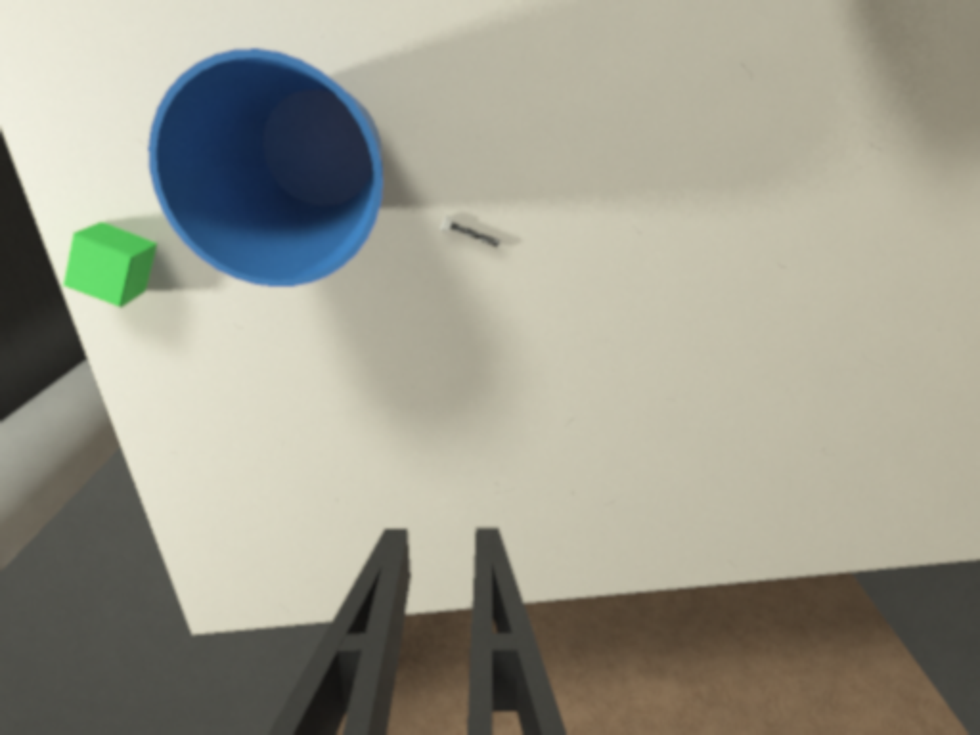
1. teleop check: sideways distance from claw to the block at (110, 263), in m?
left by 0.178
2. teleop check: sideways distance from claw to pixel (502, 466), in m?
right by 0.015
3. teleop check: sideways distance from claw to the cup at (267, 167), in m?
left by 0.103
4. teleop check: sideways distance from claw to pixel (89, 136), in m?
left by 0.191
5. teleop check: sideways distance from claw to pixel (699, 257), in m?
right by 0.120
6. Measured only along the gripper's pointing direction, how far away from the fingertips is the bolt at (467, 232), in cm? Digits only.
25.3
